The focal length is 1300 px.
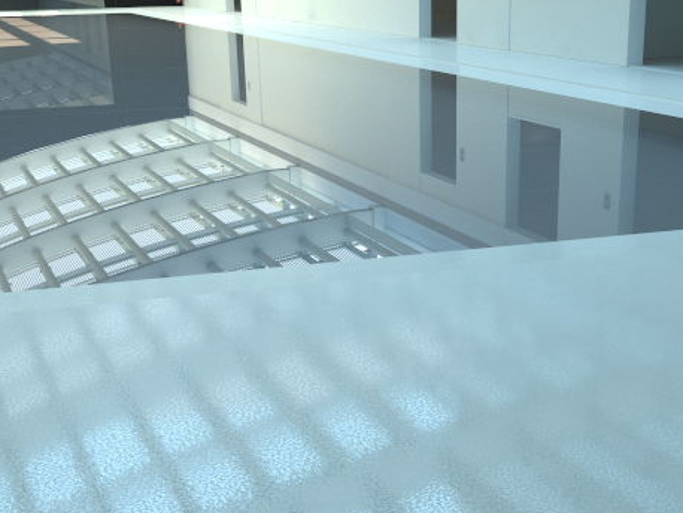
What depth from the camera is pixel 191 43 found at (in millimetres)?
24969

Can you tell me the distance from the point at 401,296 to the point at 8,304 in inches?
69.1

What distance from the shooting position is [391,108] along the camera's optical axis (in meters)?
13.7

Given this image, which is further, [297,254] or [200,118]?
[200,118]

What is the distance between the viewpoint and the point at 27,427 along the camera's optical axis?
13.8 feet

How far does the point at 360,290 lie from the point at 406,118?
7066 millimetres

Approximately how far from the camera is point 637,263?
633cm

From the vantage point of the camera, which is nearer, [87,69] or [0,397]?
[0,397]

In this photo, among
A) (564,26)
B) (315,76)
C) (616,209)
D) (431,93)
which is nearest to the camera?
(616,209)

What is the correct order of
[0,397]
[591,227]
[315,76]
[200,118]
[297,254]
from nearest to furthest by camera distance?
[0,397], [297,254], [591,227], [200,118], [315,76]

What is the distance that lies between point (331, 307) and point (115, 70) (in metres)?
14.2

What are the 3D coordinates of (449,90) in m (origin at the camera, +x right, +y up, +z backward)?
(1.24, 1.85, -15.48)

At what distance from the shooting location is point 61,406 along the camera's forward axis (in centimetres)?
440

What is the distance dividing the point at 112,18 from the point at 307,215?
2964 cm

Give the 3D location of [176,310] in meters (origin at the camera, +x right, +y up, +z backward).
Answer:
(-0.70, -0.24, -5.64)

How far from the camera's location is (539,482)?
361cm

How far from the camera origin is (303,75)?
17.8 m

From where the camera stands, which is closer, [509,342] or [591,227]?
[509,342]

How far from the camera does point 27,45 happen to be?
25419mm

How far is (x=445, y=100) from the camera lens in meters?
14.4

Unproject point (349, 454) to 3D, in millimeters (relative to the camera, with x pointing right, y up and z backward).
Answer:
(23, -586, -3880)

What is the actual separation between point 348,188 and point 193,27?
74.6 ft

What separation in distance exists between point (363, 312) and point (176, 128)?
282 inches
